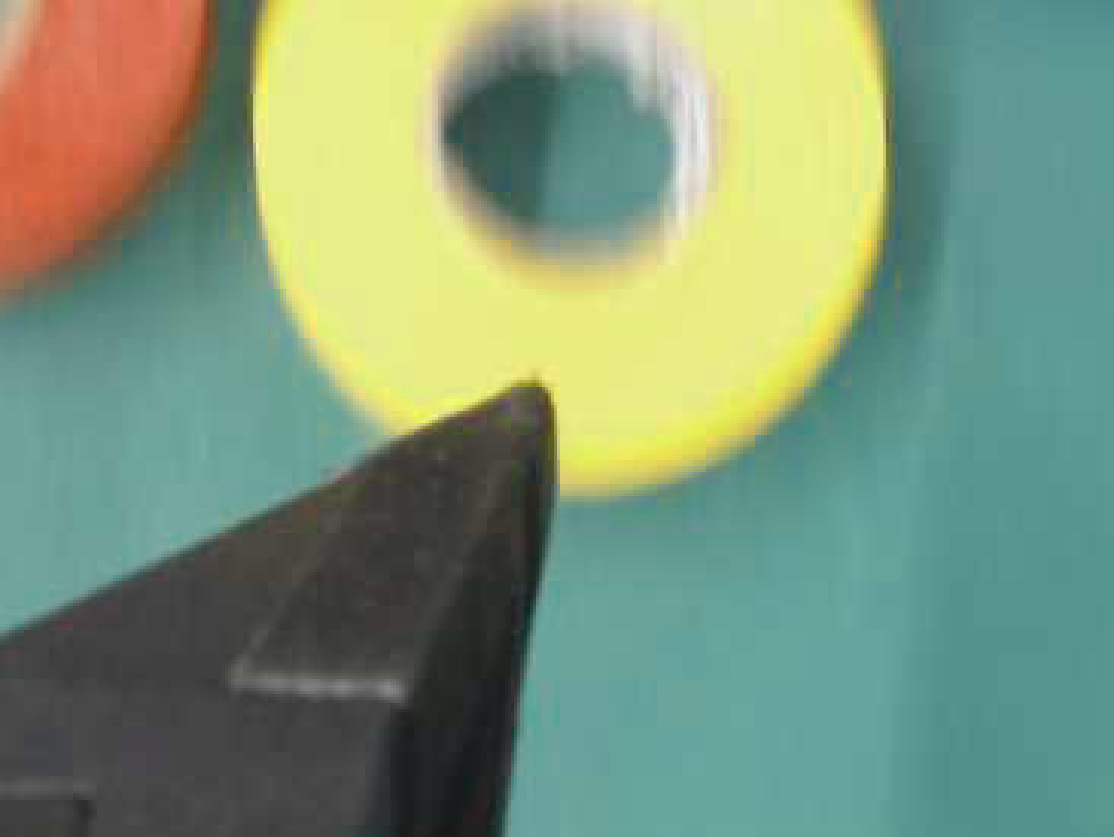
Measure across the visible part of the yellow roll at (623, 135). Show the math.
Physical size ≈ 7.5 cm
Opposite edges: (254, 135), (887, 135)
Apparent size = 887 − 254 = 633 px
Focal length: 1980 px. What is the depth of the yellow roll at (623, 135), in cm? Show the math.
Depth = focal length × physical size ÷ apparent size = 1980 × 7.5 ÷ 633 = 23.5 cm
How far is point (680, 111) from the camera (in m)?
0.247
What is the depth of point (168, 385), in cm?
24.4
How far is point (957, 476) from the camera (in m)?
0.250
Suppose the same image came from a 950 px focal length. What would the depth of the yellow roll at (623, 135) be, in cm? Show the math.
Depth = focal length × physical size ÷ apparent size = 950 × 7.5 ÷ 633 = 11.3 cm
